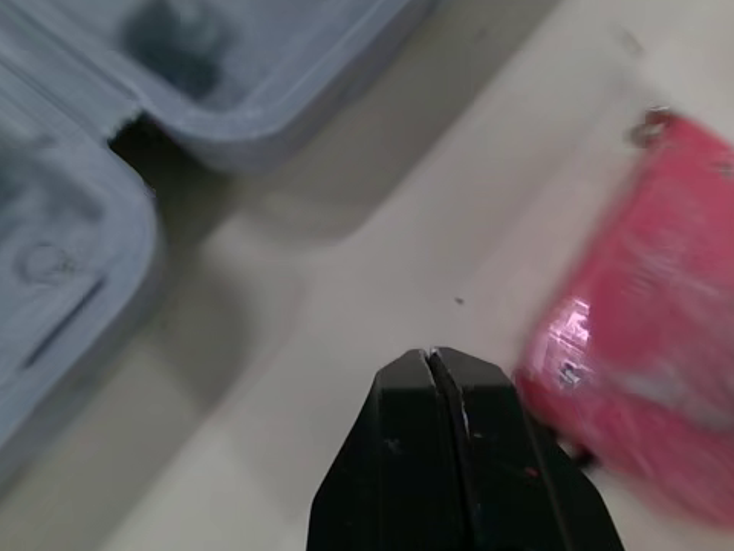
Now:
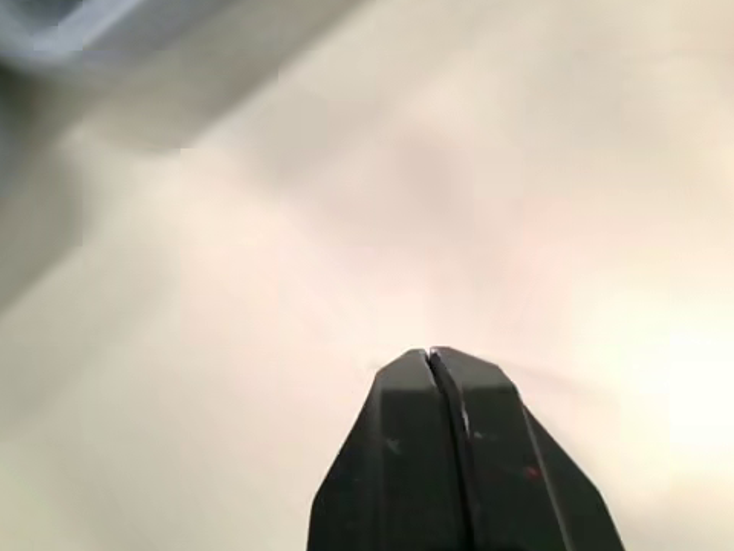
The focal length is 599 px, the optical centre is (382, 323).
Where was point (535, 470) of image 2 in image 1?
on the gripper
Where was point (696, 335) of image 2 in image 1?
out of view
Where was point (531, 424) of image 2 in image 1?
on the gripper
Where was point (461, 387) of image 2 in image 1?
on the gripper
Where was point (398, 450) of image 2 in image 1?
on the gripper
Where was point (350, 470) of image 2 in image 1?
on the gripper
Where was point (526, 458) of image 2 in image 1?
on the gripper
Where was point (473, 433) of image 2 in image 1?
on the gripper
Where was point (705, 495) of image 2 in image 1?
out of view
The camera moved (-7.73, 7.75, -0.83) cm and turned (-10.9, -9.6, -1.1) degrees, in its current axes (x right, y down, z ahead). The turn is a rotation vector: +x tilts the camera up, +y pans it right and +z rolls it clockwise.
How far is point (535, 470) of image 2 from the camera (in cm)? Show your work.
Same point in image 1: it moves with the camera, so can't triangulate
Estimated depth: about 6.6 cm
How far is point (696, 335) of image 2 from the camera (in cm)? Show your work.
Same point in image 1: out of view, so can't triangulate
Estimated depth: about 11.1 cm
